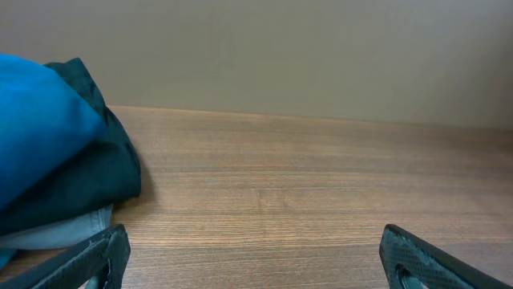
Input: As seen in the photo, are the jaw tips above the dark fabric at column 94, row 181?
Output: No.
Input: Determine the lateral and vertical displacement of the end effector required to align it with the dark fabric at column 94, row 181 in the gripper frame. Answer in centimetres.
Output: Left by 17.2 centimetres, then down by 8.3 centimetres.
